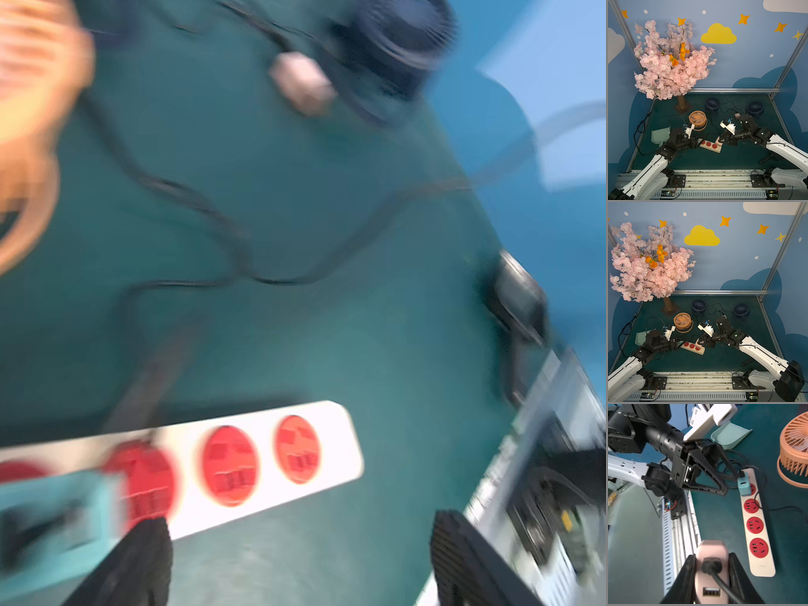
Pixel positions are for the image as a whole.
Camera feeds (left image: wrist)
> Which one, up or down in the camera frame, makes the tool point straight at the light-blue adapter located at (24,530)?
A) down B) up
A) down
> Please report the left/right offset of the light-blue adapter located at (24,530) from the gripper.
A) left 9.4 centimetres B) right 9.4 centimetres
A) left 9.4 centimetres
